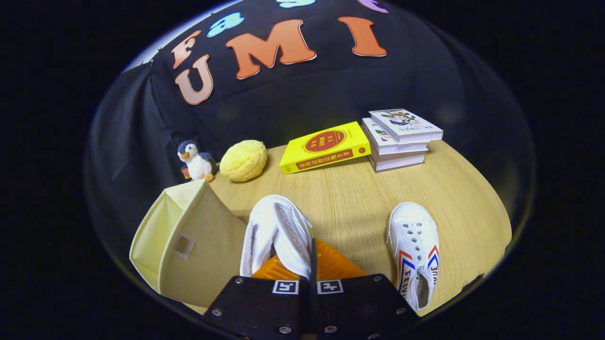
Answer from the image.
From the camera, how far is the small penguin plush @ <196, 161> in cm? Around 53.2 cm.
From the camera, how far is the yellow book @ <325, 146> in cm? Around 43.2 cm.
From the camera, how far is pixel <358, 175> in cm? Around 38.2 cm.
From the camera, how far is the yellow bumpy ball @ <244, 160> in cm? Around 43.2 cm.
